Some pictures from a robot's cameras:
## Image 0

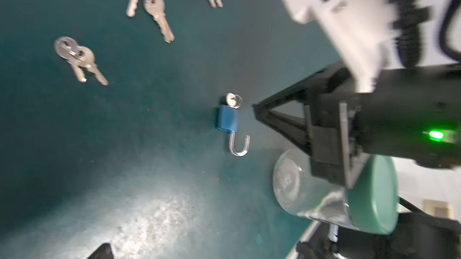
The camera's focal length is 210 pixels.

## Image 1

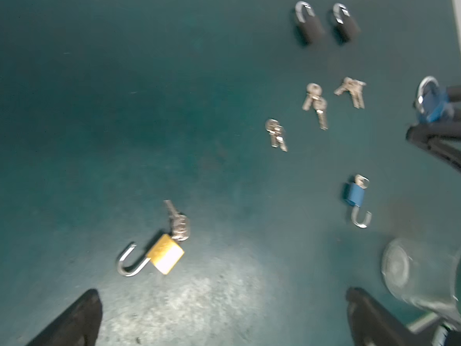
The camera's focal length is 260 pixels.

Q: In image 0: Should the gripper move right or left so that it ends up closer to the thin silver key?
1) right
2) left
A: 2) left
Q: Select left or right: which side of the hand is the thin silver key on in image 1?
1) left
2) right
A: 2) right
